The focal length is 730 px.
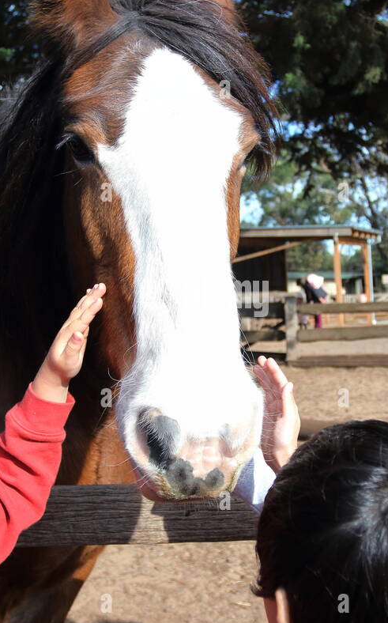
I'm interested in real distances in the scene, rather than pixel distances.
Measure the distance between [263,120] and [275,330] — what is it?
1401cm

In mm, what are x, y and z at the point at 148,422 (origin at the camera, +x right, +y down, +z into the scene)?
(-90, 224, 1471)

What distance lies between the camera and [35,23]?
2.23 metres

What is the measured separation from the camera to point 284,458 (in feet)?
6.03

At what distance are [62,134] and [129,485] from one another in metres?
1.04

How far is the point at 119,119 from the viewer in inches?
71.7

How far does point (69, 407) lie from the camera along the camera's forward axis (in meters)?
1.73

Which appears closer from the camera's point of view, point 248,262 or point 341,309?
point 341,309

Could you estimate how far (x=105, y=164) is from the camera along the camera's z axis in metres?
1.81

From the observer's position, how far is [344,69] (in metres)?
6.99

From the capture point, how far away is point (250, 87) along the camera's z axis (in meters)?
2.08

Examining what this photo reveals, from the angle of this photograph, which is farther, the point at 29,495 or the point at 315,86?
the point at 315,86

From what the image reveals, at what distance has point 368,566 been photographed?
906 mm

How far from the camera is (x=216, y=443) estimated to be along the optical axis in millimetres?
1419

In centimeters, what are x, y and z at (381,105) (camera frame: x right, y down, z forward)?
(206, -226, 801)

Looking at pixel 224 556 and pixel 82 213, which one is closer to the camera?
pixel 82 213

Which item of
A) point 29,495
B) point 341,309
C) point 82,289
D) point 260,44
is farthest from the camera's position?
point 341,309

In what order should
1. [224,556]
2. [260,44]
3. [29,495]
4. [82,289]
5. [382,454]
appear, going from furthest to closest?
[260,44], [224,556], [82,289], [29,495], [382,454]

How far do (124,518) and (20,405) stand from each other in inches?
26.5

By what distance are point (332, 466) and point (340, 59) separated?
690cm

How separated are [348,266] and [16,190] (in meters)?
70.4

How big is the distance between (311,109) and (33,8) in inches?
257

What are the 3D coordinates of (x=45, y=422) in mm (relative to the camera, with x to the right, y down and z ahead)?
(-338, 254, 1671)
